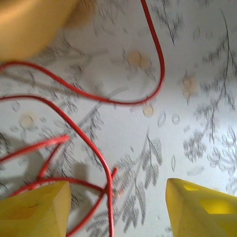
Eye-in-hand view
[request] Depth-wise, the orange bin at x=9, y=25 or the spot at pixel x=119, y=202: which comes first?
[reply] The orange bin at x=9, y=25.
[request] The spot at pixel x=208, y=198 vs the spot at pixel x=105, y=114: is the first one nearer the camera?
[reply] Yes.
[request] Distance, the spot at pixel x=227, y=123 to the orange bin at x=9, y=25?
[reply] 16 centimeters.
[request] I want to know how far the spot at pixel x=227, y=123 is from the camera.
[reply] 15 centimeters.
